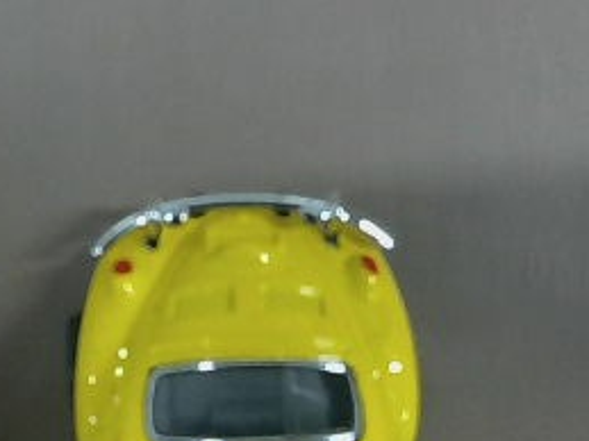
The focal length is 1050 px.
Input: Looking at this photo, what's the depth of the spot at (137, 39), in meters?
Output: 0.150
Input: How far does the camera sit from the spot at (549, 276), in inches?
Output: 6.4
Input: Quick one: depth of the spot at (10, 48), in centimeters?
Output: 14.8
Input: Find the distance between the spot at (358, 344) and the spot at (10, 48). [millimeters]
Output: 65
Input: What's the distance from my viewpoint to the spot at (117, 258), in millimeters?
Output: 145
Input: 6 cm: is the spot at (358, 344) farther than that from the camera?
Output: Yes
